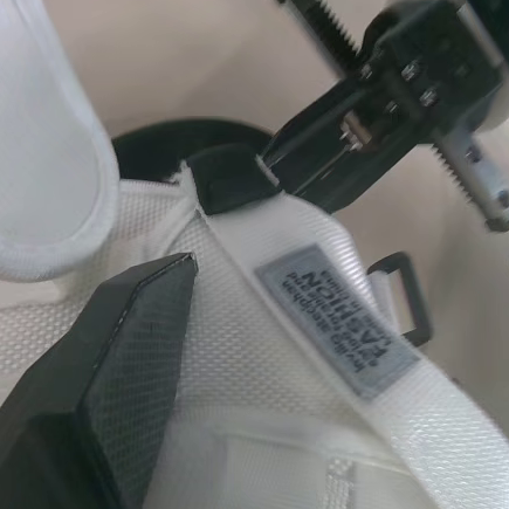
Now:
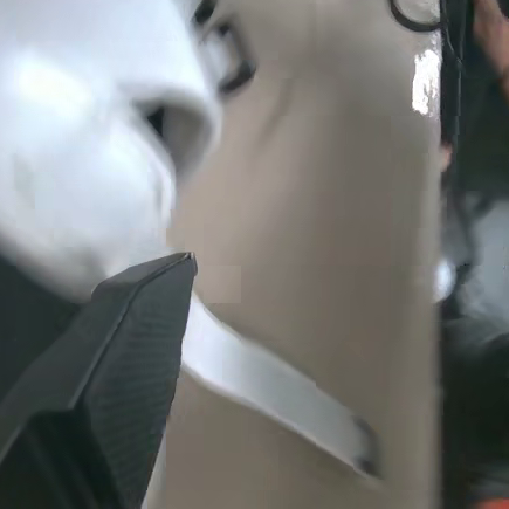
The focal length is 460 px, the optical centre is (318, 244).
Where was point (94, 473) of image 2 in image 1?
on the gripper
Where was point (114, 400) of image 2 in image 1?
on the gripper
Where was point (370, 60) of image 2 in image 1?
[498, 239]
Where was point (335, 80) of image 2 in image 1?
[468, 269]
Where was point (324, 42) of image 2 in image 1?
[458, 215]
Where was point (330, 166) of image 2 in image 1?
hidden
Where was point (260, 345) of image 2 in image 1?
out of view
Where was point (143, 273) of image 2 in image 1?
on the gripper
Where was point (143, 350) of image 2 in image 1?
on the gripper
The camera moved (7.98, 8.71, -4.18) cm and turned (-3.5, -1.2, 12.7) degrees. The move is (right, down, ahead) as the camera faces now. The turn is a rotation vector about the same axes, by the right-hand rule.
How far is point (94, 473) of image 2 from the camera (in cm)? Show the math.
Match in image 1: it moves with the camera, so can't triangulate
Depth by eye ~ 6.0 cm
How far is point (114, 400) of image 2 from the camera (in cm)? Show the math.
Match in image 1: it moves with the camera, so can't triangulate
Depth by eye ~ 6.3 cm
